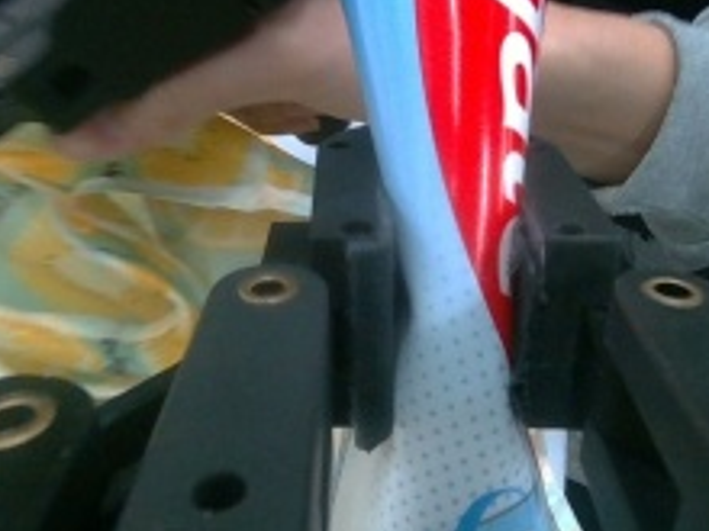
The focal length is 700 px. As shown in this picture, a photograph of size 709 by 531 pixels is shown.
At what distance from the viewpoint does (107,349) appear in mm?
226

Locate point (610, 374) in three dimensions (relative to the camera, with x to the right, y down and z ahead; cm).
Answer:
(3.0, 1.3, 8.0)

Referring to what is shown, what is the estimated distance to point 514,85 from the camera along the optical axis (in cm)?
9.5

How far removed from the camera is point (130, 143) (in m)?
0.177

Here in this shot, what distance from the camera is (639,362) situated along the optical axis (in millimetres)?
71

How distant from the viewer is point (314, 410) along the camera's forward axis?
2.50 inches

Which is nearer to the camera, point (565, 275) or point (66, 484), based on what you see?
point (66, 484)

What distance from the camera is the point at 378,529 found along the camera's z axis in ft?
0.313

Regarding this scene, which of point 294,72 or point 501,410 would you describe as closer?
point 501,410

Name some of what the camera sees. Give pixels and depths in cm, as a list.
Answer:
- tube (459, 191): 9.4 cm

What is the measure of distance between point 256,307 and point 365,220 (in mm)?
20

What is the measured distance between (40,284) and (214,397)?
18.2cm

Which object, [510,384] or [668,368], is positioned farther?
[510,384]

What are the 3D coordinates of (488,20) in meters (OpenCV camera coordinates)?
(0.018, -0.033, 0.092)

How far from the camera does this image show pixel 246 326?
7.5cm

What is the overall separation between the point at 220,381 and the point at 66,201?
0.186 metres

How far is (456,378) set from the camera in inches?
3.69

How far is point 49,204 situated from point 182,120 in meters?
0.078
